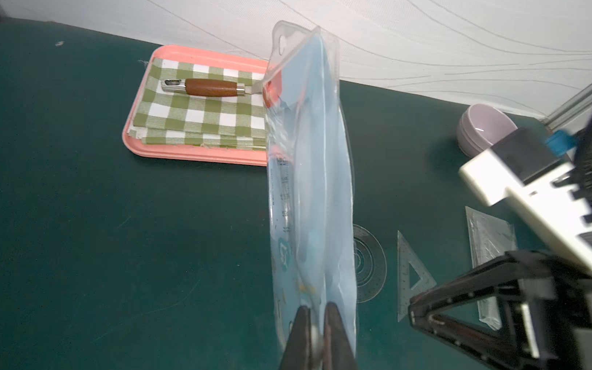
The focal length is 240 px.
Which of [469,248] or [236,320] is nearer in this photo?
[236,320]

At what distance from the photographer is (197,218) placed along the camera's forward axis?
323 millimetres

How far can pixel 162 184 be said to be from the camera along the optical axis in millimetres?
335

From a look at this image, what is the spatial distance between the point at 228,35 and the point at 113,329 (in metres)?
0.44

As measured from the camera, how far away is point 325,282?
0.09 metres

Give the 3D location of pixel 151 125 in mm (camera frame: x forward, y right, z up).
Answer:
(357, -201, 77)

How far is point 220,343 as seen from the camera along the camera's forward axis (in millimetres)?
264

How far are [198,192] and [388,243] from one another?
27.7 centimetres

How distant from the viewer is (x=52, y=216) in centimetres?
29.5

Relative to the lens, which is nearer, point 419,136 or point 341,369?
point 341,369

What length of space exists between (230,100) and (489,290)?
40.5 centimetres

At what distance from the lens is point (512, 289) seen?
14.1cm

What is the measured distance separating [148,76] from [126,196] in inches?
7.45

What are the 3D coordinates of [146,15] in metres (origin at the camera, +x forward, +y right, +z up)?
(0.426, -0.248, 0.265)

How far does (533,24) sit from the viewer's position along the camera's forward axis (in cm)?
43.2

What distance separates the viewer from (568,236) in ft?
0.38

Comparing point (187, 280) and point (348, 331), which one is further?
point (187, 280)
